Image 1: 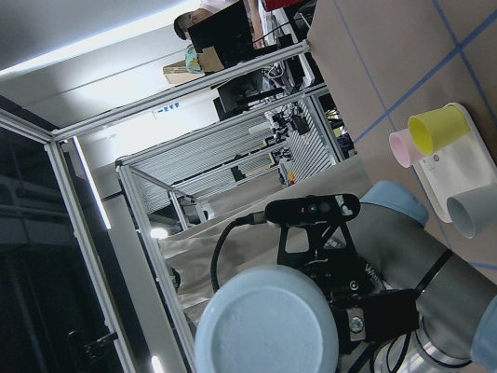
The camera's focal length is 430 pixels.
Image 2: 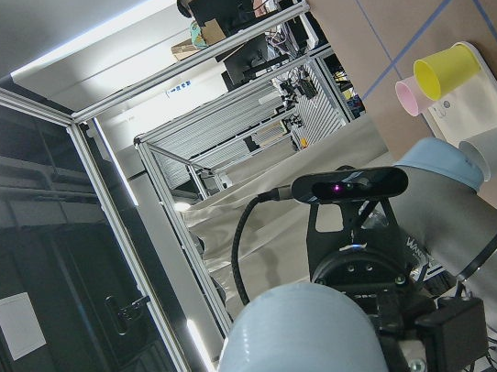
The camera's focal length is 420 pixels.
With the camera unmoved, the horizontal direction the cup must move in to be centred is left.
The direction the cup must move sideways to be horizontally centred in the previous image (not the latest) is left.
